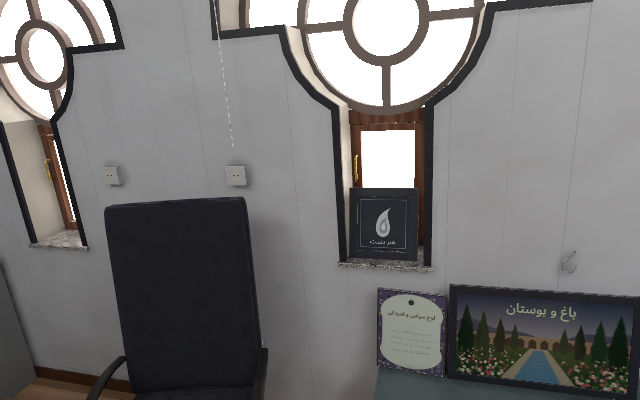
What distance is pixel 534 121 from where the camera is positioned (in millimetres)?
1358

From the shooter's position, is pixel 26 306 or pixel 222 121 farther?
pixel 26 306

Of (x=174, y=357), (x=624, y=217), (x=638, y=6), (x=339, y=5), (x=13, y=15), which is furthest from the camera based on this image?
(x=13, y=15)

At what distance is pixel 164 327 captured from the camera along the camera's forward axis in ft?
5.19

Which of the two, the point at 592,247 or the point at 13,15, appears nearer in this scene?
the point at 592,247

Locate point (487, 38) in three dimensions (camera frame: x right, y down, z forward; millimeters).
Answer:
(547, -527, 1316)

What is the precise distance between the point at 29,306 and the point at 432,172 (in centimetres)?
236.7

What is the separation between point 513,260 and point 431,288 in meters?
0.33

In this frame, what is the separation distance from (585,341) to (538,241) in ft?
1.25

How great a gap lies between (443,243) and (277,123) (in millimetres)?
804

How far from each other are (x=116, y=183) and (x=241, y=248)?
774 mm

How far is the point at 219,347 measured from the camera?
159.5cm

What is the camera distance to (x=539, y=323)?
1461 mm

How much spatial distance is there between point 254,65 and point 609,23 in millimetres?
1178

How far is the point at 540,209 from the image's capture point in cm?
143.8

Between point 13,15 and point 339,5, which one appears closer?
point 339,5

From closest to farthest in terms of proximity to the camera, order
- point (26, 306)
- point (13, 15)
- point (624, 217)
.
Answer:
point (624, 217) < point (26, 306) < point (13, 15)

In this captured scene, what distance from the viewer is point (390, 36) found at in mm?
2085

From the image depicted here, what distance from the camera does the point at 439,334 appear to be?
1.57m

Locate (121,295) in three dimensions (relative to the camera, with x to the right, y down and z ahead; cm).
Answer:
(-76.4, 36.8, 155.1)

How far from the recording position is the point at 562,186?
1396mm

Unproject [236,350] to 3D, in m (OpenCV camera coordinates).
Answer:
(-0.330, 0.594, 1.591)

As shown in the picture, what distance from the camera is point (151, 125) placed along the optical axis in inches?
68.91
